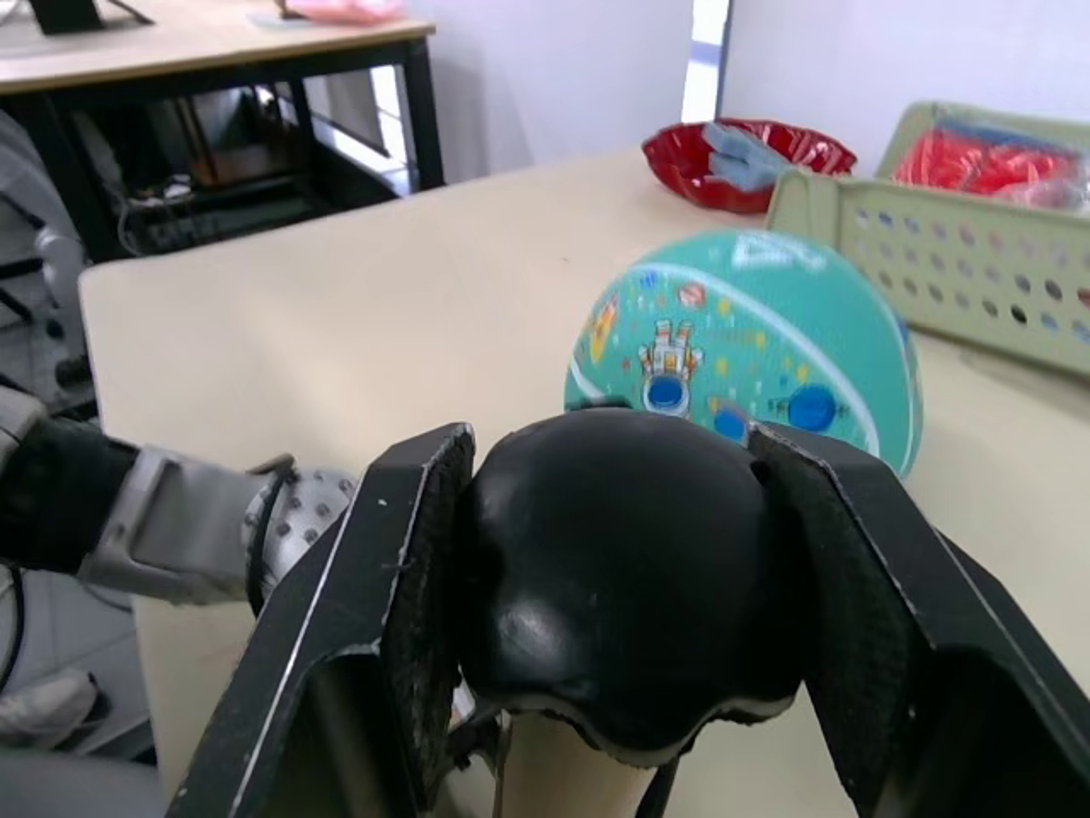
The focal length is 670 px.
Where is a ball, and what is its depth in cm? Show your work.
Position in the image: (736, 328)
Endpoints: (599, 301), (916, 374)
Size in pixels = sqrt((916 - 599)^2 + (374 - 301)^2) = 325 px
True size: about 13.2 cm
Distance from the camera = focal length * true size / size in pixels = 670 * 13.2 / 325 = 27.2 cm
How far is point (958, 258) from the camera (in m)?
0.447
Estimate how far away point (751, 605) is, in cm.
7.1
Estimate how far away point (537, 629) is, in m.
0.069
